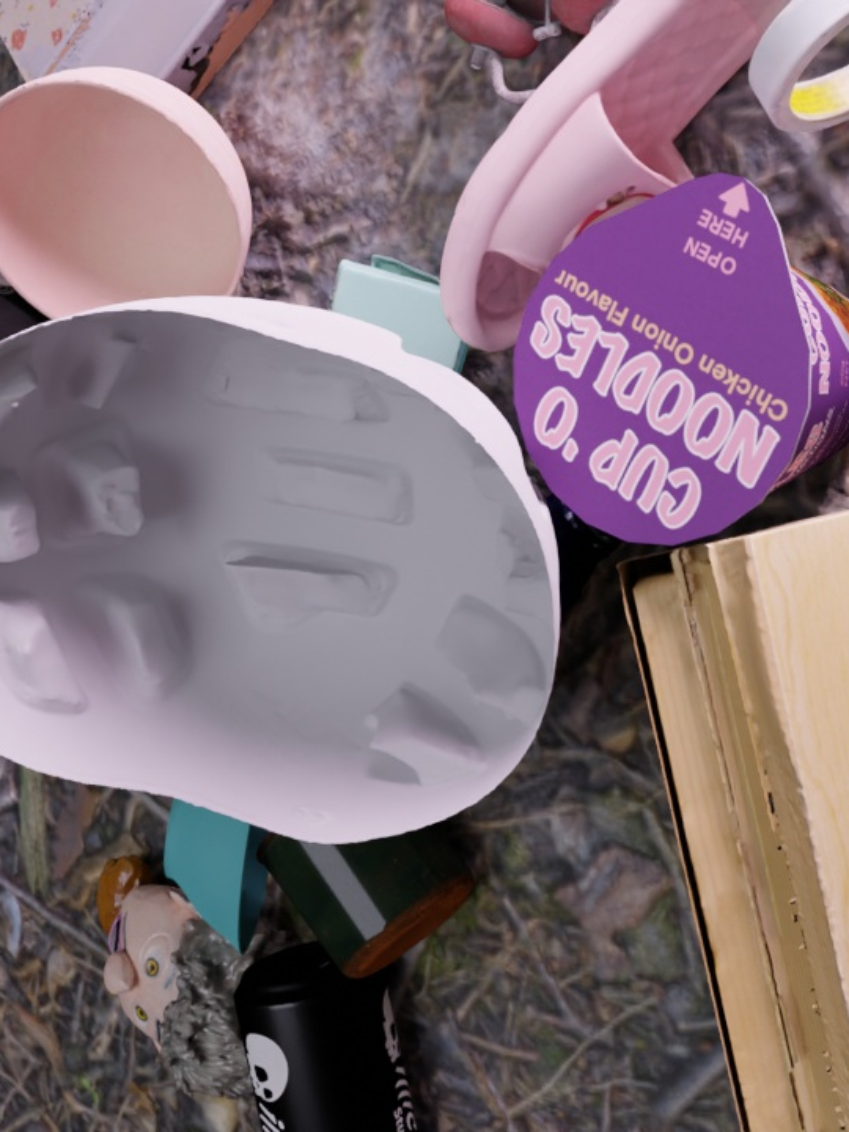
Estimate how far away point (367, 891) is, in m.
0.710
